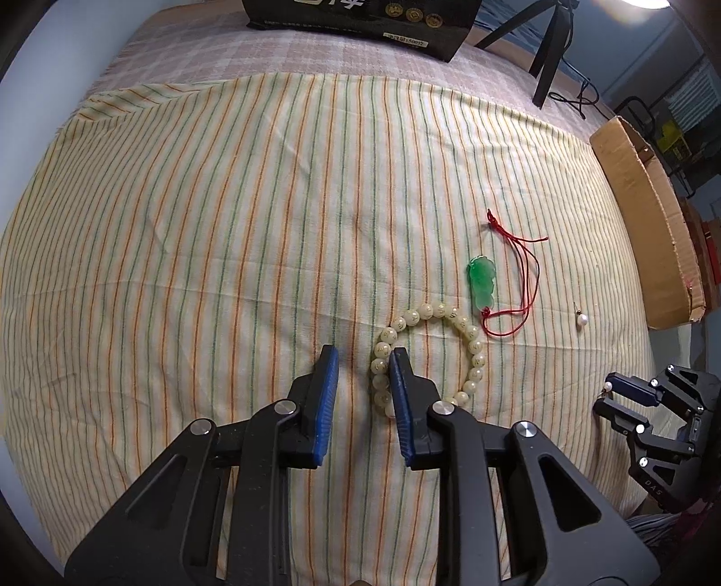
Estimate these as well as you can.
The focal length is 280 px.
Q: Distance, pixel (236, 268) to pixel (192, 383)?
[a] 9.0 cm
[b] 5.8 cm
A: [b]
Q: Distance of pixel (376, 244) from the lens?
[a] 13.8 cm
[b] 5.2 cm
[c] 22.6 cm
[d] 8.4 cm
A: [a]
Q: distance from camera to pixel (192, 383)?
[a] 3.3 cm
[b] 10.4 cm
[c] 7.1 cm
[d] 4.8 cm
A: [b]
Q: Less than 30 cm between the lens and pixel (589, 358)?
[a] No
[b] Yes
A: [b]
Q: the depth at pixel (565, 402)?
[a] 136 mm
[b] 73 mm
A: [a]
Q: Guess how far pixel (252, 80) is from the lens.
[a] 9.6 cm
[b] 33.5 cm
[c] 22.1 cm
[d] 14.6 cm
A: [d]
